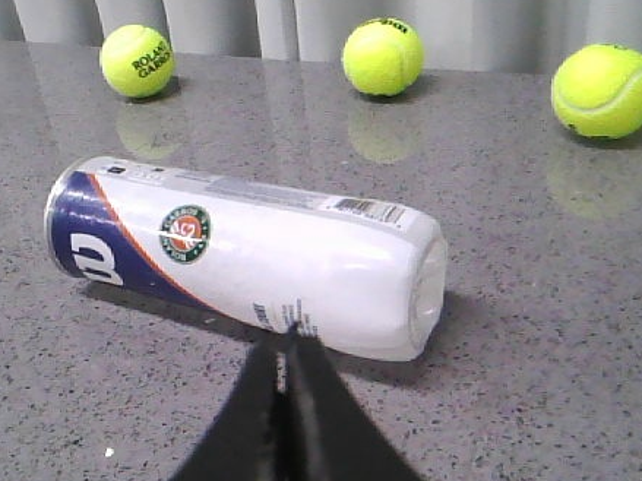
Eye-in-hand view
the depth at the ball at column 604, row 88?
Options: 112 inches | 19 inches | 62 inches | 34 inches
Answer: 19 inches
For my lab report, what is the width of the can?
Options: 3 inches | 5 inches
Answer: 3 inches
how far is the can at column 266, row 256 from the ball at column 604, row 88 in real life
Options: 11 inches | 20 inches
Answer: 11 inches
